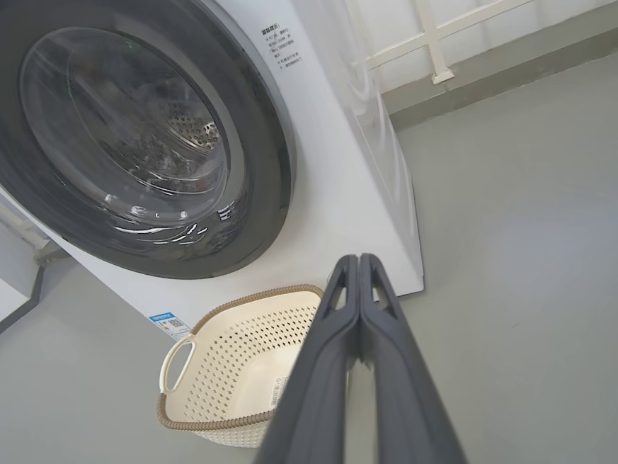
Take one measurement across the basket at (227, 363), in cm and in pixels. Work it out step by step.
Actual size ~ 23.4 cm
Edges: (198, 434), (257, 293)
Size in the image = sqrt((257 - 198)**2 + (434 - 293)**2) = 153 px
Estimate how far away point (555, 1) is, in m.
1.105
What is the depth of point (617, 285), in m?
0.487
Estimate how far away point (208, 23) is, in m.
0.337
